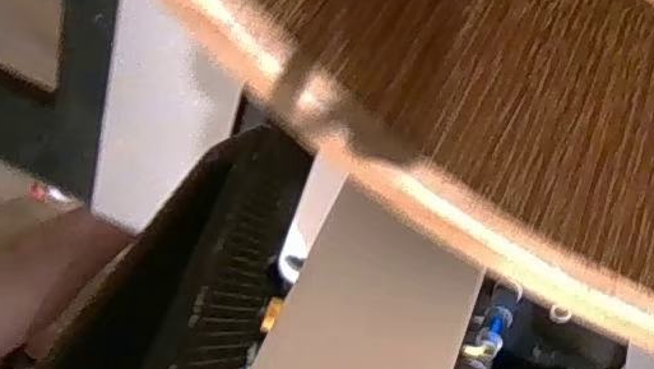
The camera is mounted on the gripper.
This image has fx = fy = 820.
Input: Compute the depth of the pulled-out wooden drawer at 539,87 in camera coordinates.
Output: Its depth is about 8in.
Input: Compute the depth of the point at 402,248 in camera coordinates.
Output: Its depth is about 9in.
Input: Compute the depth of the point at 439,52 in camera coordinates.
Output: Its depth is about 8in.
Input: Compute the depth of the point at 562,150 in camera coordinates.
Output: Its depth is about 8in.
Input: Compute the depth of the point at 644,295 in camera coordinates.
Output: Its depth is about 7in.
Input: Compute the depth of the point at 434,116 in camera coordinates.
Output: Its depth is about 8in.
